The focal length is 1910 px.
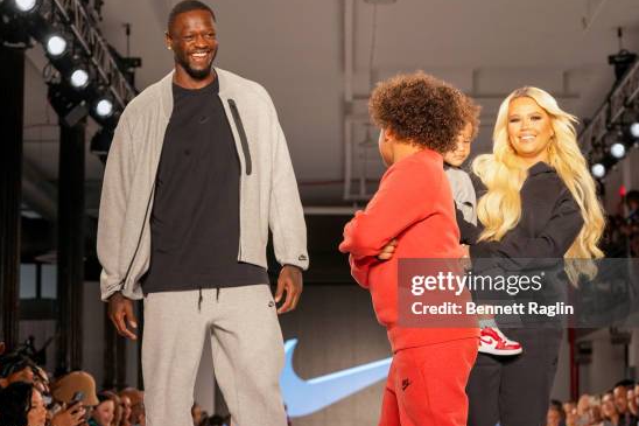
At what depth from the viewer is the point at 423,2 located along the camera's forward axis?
15203 mm

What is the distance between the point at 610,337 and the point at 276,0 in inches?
448

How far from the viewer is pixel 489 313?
15.3 ft

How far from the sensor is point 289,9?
15370 mm

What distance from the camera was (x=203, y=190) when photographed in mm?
4291

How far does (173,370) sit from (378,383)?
2870 centimetres

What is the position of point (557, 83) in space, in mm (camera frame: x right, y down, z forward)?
(2361, -1282, 18939)

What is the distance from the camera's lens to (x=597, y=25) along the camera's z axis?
16257mm

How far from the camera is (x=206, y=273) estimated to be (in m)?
4.20

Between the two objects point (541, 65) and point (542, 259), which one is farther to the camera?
point (541, 65)

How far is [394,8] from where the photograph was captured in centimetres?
1539

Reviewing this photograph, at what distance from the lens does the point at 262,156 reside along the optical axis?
437 cm

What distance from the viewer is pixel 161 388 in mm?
4163

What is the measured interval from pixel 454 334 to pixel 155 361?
658 mm

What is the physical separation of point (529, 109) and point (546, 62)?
13.1m

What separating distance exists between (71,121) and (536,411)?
10.7 metres

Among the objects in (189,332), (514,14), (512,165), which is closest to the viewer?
(189,332)

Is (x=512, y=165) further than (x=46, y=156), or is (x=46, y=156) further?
(x=46, y=156)

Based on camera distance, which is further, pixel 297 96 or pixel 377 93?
pixel 297 96

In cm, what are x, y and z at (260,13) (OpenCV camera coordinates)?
(-48, -161, 1549)

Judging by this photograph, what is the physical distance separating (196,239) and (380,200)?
419 millimetres

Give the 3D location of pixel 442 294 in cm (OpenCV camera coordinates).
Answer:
(28, 18, 432)

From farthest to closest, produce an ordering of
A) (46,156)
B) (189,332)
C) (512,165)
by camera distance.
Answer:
1. (46,156)
2. (512,165)
3. (189,332)
